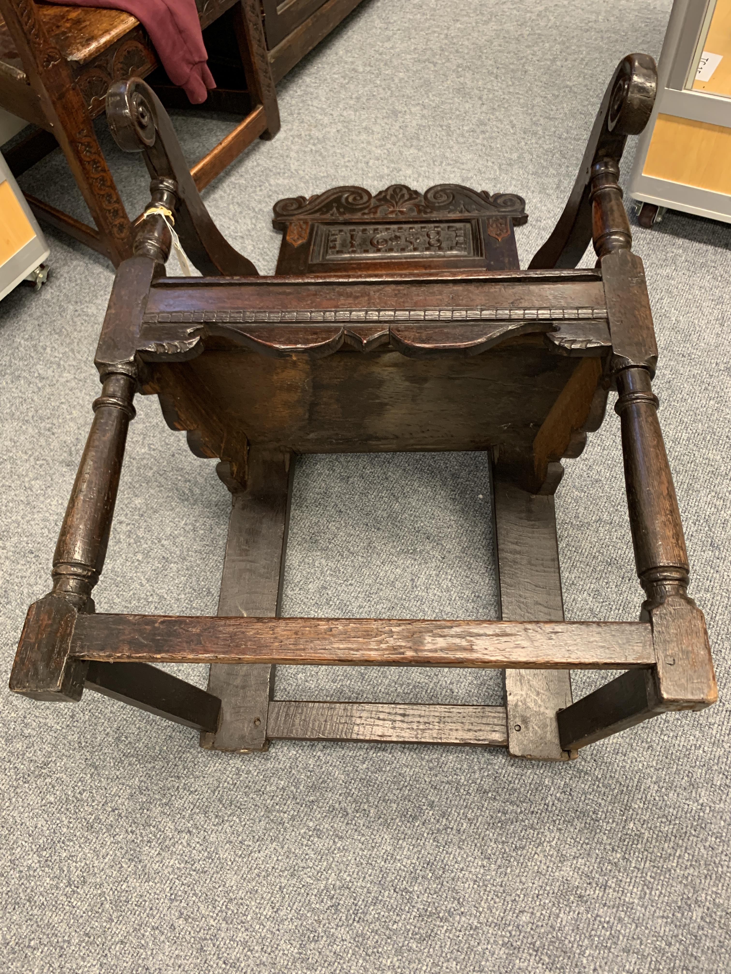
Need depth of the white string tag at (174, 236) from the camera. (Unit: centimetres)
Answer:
106.6 centimetres
